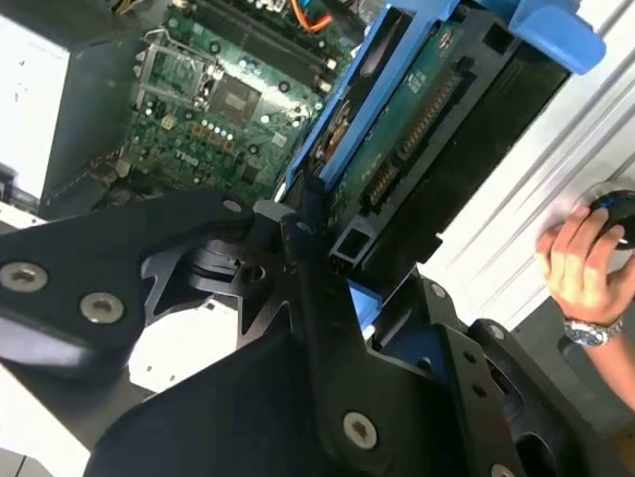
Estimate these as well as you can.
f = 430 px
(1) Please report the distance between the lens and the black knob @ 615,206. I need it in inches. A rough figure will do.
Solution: 18 inches
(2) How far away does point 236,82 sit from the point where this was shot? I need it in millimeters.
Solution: 428 millimeters
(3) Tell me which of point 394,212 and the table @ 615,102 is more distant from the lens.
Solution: The table @ 615,102
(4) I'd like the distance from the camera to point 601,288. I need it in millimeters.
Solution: 458 millimeters
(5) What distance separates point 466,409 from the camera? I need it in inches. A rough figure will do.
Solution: 3 inches
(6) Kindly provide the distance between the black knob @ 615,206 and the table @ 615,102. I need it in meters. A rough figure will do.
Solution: 0.11 meters
